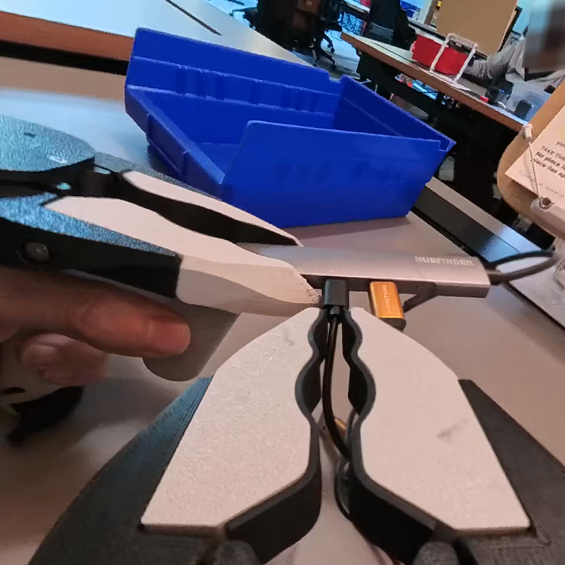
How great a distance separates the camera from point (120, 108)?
55.0cm

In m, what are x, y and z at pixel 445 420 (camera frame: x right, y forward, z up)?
(0.035, 0.076, -0.029)

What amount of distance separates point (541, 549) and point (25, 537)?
0.189 metres

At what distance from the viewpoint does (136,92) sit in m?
0.452

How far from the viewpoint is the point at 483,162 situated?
206.4 centimetres

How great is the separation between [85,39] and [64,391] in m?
0.581

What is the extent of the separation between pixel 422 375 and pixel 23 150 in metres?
0.149

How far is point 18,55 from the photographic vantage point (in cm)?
60.9

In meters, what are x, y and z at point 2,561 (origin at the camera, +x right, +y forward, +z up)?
(-0.105, 0.153, -0.107)

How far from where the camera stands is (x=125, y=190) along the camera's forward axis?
0.173 metres

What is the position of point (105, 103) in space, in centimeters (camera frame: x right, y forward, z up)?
(-20.5, 55.0, 20.9)

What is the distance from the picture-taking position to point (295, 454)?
72 mm

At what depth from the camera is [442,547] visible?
0.174 feet

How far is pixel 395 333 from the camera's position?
0.352 feet

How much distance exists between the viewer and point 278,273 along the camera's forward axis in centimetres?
14.6
